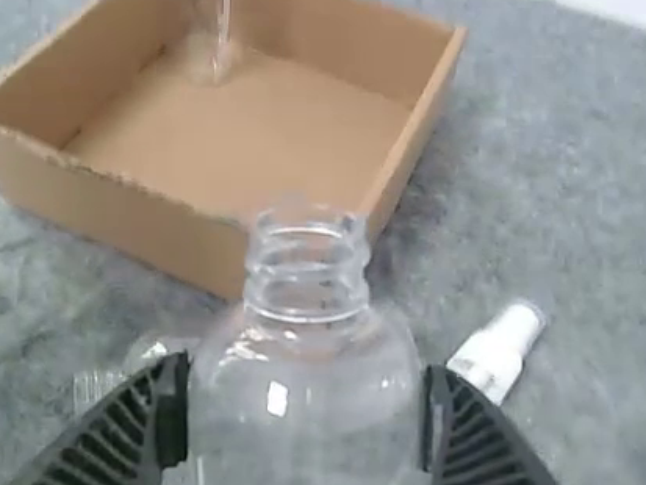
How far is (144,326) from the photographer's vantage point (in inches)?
11.06

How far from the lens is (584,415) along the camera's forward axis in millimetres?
274

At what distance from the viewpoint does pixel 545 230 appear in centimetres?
33.3

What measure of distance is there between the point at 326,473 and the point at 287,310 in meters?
0.03

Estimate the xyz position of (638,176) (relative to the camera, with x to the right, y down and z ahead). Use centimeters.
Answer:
(15.9, -3.4, 36.5)

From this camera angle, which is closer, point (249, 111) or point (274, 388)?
point (274, 388)

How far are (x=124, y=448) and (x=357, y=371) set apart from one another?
0.04 m

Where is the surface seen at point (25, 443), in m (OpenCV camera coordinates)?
(-0.106, 0.071, 0.247)

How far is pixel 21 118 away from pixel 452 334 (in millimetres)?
202

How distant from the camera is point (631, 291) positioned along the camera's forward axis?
1.034 ft

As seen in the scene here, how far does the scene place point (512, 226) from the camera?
1.091 feet

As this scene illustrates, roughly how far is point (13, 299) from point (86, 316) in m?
0.03

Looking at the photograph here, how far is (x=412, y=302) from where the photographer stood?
299mm

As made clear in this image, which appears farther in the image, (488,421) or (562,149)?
(562,149)

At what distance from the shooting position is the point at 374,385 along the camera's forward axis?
0.405ft

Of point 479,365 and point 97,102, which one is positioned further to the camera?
point 97,102

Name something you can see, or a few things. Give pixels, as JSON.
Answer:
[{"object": "clear bottle", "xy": [304, 332]}]

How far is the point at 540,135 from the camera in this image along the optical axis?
0.38 meters
